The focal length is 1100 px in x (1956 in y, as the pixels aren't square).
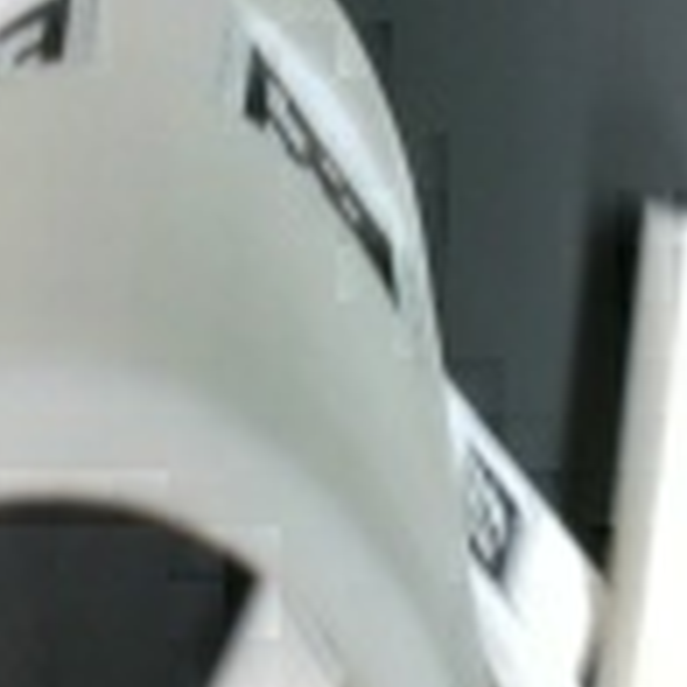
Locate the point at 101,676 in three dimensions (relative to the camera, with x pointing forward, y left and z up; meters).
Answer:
(0.323, 0.069, -0.054)

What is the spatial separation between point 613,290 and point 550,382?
2.5 centimetres

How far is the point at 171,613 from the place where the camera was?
0.32 meters

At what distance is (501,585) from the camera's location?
0.32 m

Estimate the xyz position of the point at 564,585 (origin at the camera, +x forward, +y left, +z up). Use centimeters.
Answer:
(32.2, -6.5, -4.0)

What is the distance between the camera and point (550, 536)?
322mm

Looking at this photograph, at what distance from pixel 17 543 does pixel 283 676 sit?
0.254 ft

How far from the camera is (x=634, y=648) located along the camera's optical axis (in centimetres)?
31.1

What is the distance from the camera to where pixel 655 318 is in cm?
31.3

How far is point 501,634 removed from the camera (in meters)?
0.32

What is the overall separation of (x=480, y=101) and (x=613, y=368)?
0.203 ft

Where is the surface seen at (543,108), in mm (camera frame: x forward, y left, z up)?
(321, -59, 39)

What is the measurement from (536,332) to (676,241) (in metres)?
0.04

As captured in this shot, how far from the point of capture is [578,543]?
335 mm

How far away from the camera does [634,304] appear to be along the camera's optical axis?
33.0 cm

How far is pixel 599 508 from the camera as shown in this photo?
33.5 centimetres
